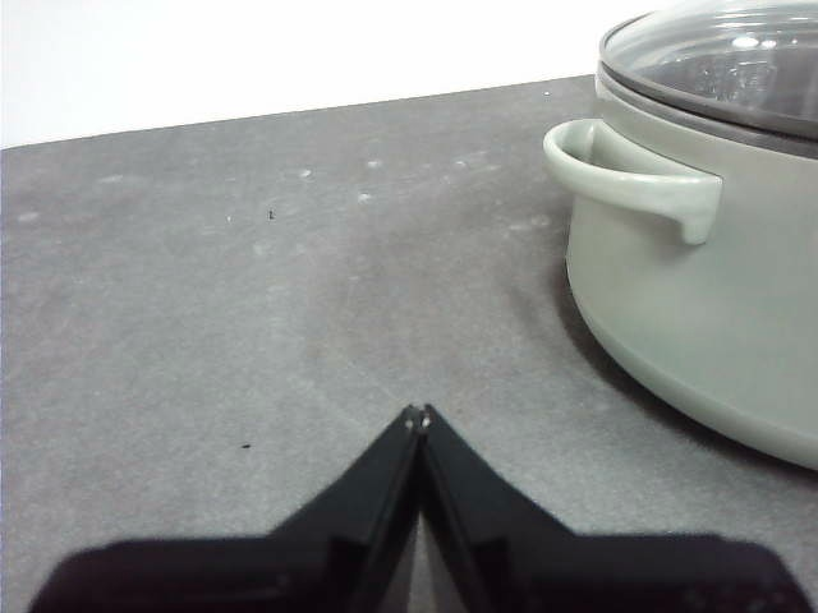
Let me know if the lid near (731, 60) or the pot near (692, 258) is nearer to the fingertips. It's the pot.
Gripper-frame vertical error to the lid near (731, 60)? Go 87 mm up.
